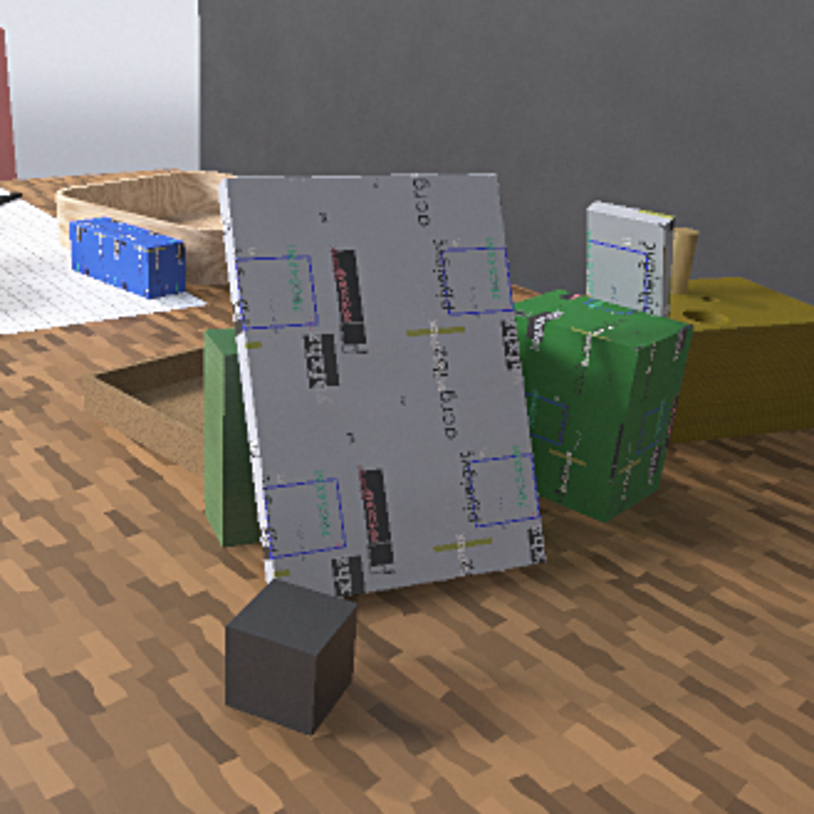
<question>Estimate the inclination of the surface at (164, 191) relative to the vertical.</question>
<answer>0 degrees</answer>
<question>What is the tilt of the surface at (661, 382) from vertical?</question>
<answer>0 degrees</answer>
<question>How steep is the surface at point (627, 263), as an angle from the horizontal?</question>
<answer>71 degrees</answer>
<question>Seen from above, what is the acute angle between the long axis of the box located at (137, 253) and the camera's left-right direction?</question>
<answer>40 degrees</answer>
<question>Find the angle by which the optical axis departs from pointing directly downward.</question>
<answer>68 degrees</answer>
